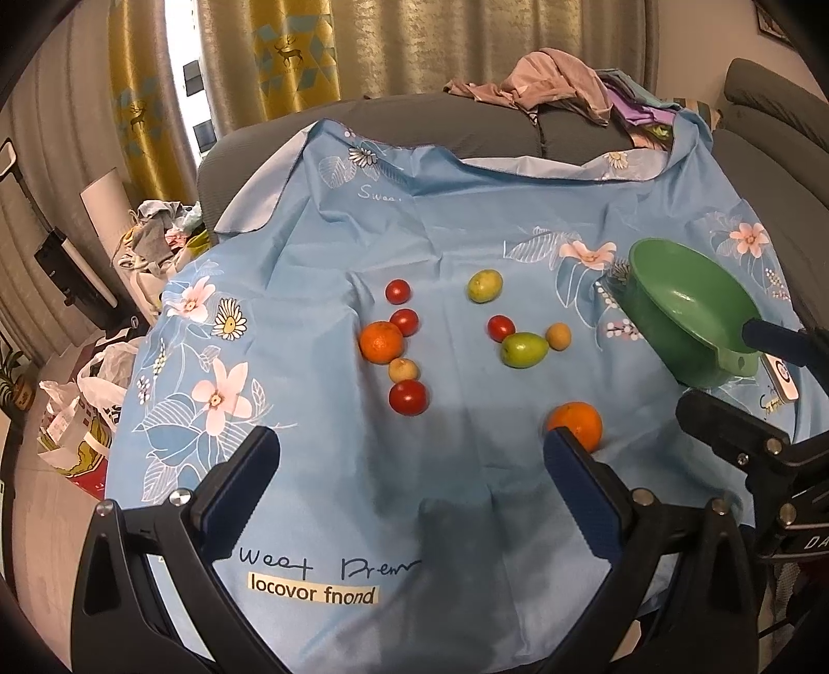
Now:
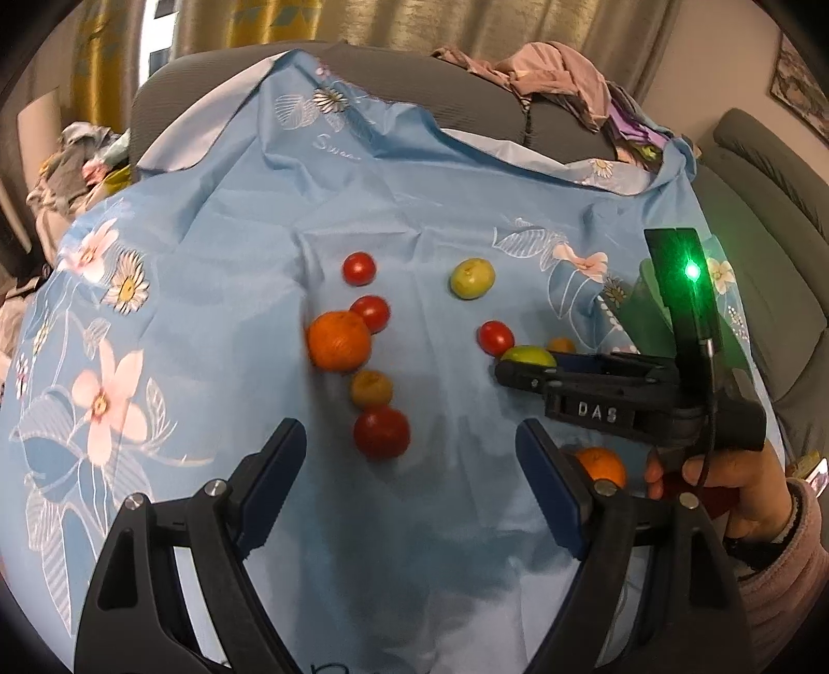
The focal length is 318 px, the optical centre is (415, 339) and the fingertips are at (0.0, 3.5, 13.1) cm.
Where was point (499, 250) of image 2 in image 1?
[510, 259]
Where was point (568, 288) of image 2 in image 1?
[571, 280]
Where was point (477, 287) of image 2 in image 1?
[486, 292]
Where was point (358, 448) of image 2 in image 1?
[392, 408]
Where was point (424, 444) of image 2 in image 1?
[440, 405]
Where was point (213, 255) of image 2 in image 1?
[292, 295]
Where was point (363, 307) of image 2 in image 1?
[398, 318]
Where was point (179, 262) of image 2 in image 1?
[267, 303]
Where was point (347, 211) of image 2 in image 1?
[387, 251]
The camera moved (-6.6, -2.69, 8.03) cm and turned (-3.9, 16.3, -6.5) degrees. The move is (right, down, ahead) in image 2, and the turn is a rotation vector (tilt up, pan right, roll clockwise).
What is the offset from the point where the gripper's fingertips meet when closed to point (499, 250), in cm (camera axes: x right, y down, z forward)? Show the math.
Match in image 1: (510, 259)
Lens distortion: small
Without the rotation = (510, 259) rotated by (3.9, -16.3, 6.5) degrees = (427, 246)
Parallax in x = 427 − 499 = -72 px
Pixels from centre = 427 − 415 = 12 px
Depth = (focal length × move right − pixels from centre × move ahead) ÷ parallax = (318 × (-6.6) − 12 × 8.03) ÷ (-72) = (-2098.8 − 96.36) ÷ (-72) = -2195.16 ÷ (-72) = 30.5 cm
Right of the camera ≈ 8.5 cm
Down from the camera ≈ -9.0 cm
Offset = (right, down, depth) − fingertips = (8.5, -9.0, 30.5) − (0.0, 3.5, 13.1) = (8.5, -12.5, 17.4) cm
Between the fingers? no
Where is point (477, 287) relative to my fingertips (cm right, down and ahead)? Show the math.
Match in image 1: (486, 292)
Lens distortion: small
Without the rotation = (486, 292) rotated by (3.9, -16.3, 6.5) degrees = (401, 274)
Parallax in x = 401 − 477 = -76 px
Pixels from centre = 401 − 415 = -14 px
Depth = (focal length × move right − pixels from centre × move ahead) ÷ parallax = (318 × (-6.6) − (-14) × 8.03) ÷ (-76) = (-2098.8 − (-112.42)) ÷ (-76) = -1986.38 ÷ (-76) = 26.1 cm
Right of the camera = (x − centre x) × depth ÷ focal length = (477 − 415) × 26.1 ÷ 318 = 5.1 cm
Down from the camera = (y − centre y) × depth ÷ focal length = (287 − 339) × 26.1 ÷ 318 = -4.3 cm
Offset = (right, down, depth) − fingertips = (5.1, -4.3, 26.1) − (0.0, 3.5, 13.1) = (5.1, -7.8, 13.0) cm
Between the fingers? no
